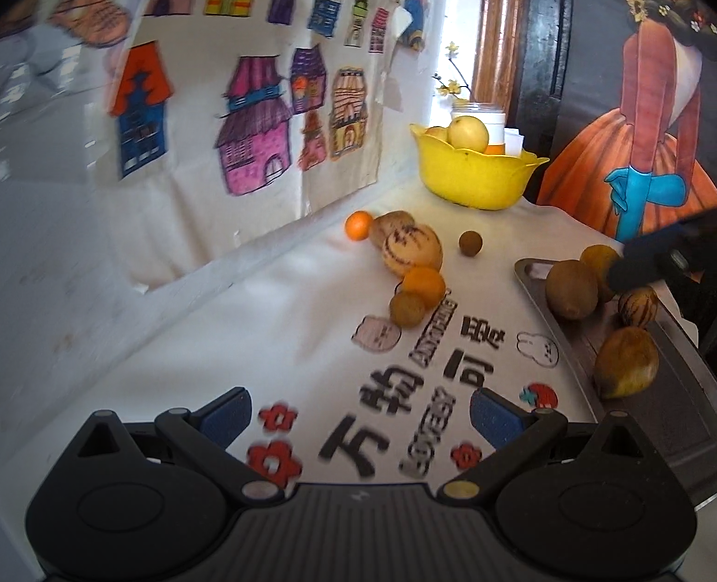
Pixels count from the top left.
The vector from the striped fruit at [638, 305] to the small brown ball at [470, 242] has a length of 19.7cm.
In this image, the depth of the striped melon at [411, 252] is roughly 28.5cm.
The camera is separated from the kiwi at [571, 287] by 26.4cm.
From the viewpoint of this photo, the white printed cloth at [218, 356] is 21.2cm away.
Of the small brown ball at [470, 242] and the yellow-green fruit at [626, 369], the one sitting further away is the small brown ball.
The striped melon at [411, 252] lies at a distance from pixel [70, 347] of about 26.6cm.
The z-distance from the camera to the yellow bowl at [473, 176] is 43.0cm.
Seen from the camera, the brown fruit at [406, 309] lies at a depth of 24.7cm.
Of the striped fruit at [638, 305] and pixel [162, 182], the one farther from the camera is the striped fruit at [638, 305].
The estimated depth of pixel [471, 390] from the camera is 20.9cm.
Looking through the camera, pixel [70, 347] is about 15.5cm away.
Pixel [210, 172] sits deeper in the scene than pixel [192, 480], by 16.1cm.
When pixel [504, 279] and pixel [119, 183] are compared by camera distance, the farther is pixel [504, 279].
